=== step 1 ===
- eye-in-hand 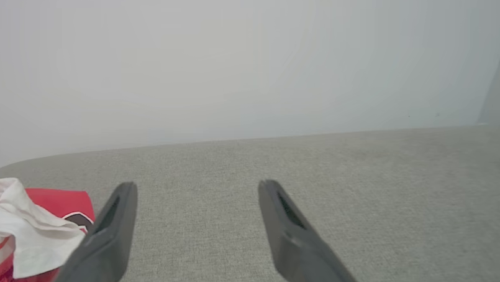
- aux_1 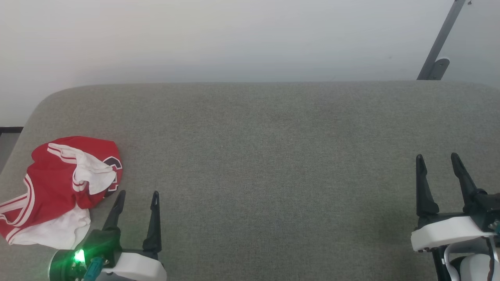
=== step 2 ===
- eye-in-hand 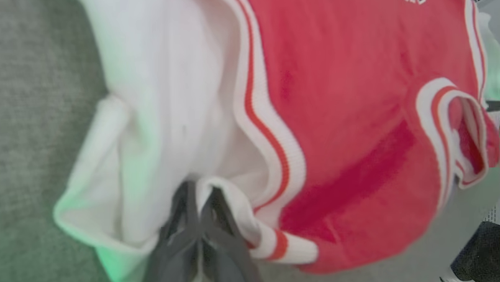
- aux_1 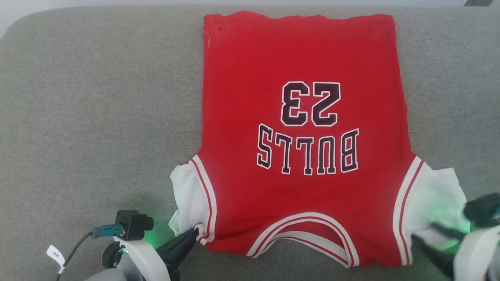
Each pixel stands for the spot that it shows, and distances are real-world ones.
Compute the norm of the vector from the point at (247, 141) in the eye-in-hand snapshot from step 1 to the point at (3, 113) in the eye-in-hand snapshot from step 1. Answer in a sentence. A straight line from the point at (247, 141) in the eye-in-hand snapshot from step 1 to the point at (3, 113) in the eye-in-hand snapshot from step 1 would be 493 mm long.
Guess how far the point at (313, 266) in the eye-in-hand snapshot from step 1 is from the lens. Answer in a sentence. Along the camera's viewing axis, the point at (313, 266) in the eye-in-hand snapshot from step 1 is 73 mm out.
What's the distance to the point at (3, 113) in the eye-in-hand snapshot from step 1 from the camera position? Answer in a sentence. The point at (3, 113) in the eye-in-hand snapshot from step 1 appears at a camera distance of 535 mm.
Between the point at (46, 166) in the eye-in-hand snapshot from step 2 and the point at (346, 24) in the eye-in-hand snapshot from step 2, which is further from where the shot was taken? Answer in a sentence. Between the point at (46, 166) in the eye-in-hand snapshot from step 2 and the point at (346, 24) in the eye-in-hand snapshot from step 2, the one that lies farther from the camera is the point at (346, 24) in the eye-in-hand snapshot from step 2.
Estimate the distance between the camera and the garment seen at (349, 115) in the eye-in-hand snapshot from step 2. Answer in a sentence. The range from the camera to the garment seen at (349, 115) in the eye-in-hand snapshot from step 2 is 153 mm.
